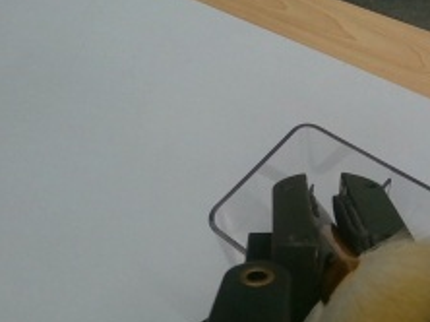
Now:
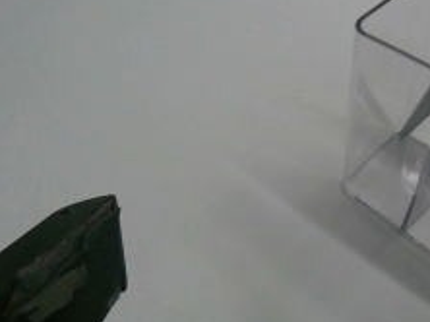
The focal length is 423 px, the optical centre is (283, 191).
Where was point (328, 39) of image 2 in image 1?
[245, 134]
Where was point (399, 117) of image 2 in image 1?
hidden
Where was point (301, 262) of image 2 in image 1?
out of view
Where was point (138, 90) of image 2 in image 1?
[57, 205]
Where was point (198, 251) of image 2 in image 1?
out of view
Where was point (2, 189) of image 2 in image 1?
out of view
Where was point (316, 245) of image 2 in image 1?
out of view
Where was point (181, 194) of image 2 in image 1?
out of view
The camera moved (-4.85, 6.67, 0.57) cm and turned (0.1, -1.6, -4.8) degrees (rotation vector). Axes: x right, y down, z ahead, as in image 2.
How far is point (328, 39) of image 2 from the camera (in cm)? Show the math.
Match in image 1: (245, 134)
Lens distortion: small
Without the rotation = (245, 134) rotated by (-0.1, 1.6, 4.8) degrees = (262, 132)
Shift in y = 132 - 39 = 93 px
Pixels from centre = 132 - 191 = -59 px
Depth = (focal length × move down - pixels from centre × move ahead) / shift = (423 × 6.67 - (-59) × 0.57) / 93 = (2821.41 - (-33.63)) / 93 = 2855.04 / 93 = 30.7 cm
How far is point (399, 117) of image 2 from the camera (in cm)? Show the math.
Match in image 1: hidden, so can't triangulate
Depth by eye ≈ 16.1 cm
